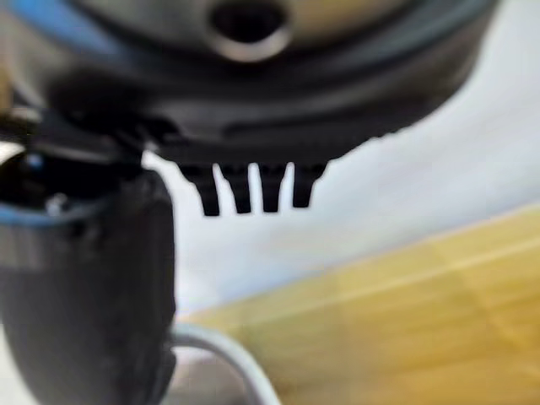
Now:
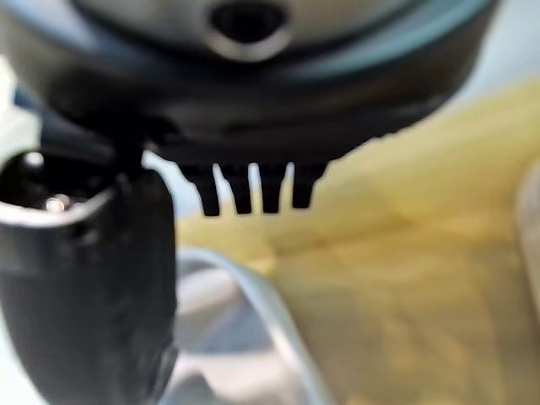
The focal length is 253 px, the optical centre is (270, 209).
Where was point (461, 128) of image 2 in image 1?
[490, 229]
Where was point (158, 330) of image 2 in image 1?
on the gripper
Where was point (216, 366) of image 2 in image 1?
out of view
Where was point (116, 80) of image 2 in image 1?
on the gripper
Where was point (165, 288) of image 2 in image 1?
on the gripper
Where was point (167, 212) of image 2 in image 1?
on the gripper
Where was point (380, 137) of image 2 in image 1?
on the gripper
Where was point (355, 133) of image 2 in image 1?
on the gripper
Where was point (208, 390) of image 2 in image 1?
out of view
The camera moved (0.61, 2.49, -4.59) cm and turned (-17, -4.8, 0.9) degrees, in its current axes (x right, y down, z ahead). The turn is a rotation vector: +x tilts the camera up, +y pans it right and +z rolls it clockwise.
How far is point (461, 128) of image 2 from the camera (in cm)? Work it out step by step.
In image 1: (490, 229)
Lens distortion: small
With the camera's turn undone = (490, 229) rotated by (17, 4.8, -0.9) degrees = (536, 147)
Parallax in x = 536 - 461 = 75 px
Pixels from centre = 536 - 270 = 266 px
Depth = (focal length × move right - pixels from centre × move ahead) / parallax = (253 × 0.61 - 266 × (-4.59)) / 75 = (154.33 - (-1220.94)) / 75 = 1375.27 / 75 = 18.3 cm
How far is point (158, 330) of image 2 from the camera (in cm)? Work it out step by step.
In image 1: it moves with the camera, so can't triangulate
Depth ≈ 8.0 cm
